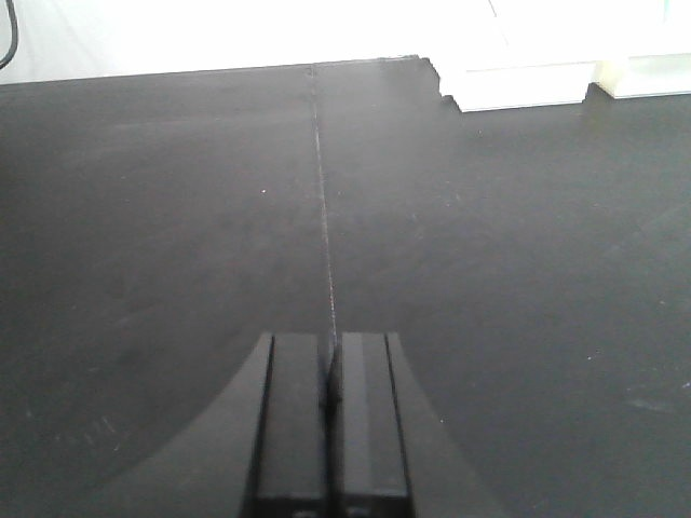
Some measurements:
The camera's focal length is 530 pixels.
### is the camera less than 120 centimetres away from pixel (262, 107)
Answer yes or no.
Yes.

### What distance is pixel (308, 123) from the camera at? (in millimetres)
582 millimetres.

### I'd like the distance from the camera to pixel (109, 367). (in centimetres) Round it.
30 centimetres.

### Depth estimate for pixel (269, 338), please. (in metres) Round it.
0.11 metres.

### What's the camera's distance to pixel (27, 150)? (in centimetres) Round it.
56 centimetres.

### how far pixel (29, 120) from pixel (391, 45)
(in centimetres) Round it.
48 centimetres.

